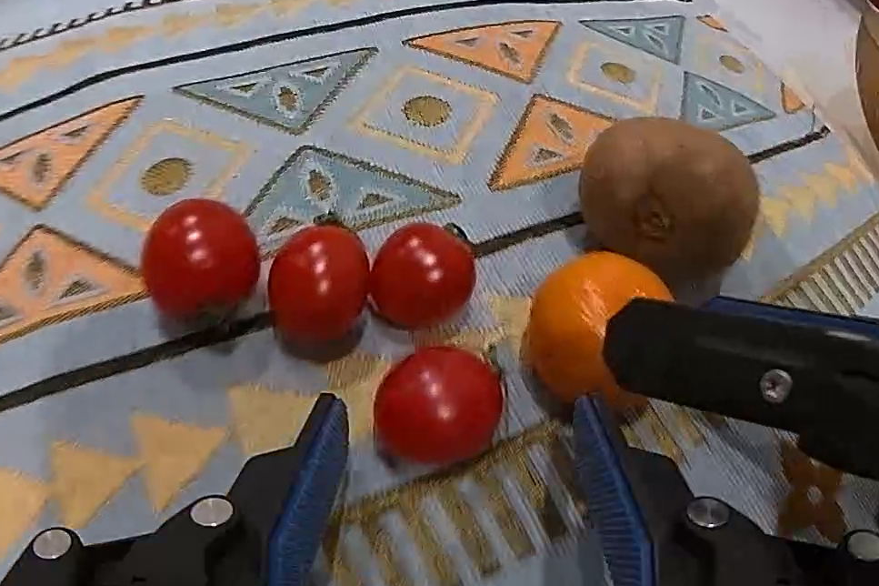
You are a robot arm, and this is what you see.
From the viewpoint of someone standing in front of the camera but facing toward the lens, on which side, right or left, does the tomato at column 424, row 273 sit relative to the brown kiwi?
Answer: right
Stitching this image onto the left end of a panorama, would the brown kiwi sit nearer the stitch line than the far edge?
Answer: yes
